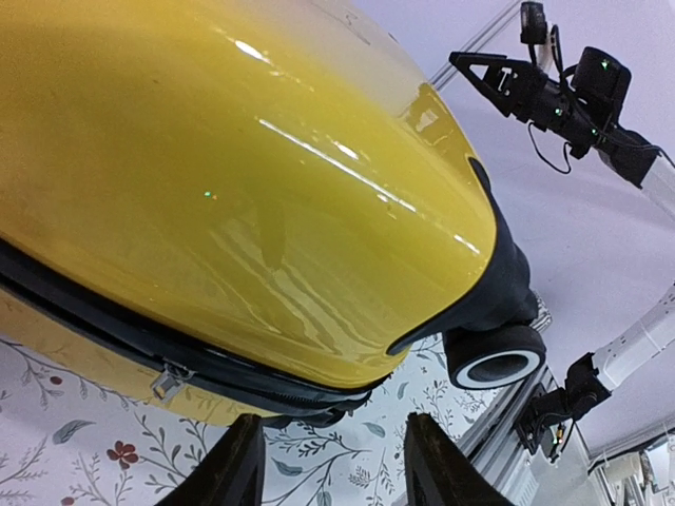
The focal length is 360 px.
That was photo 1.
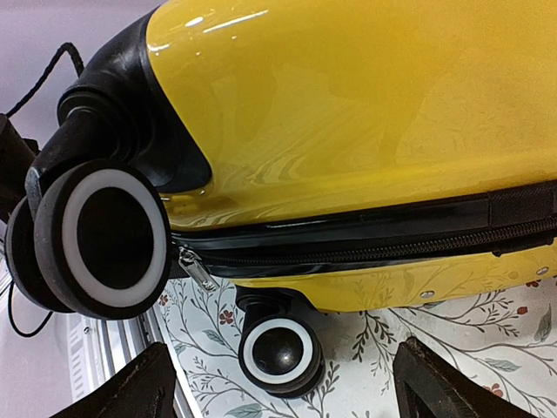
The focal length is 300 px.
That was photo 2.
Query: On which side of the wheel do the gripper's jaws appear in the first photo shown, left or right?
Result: left
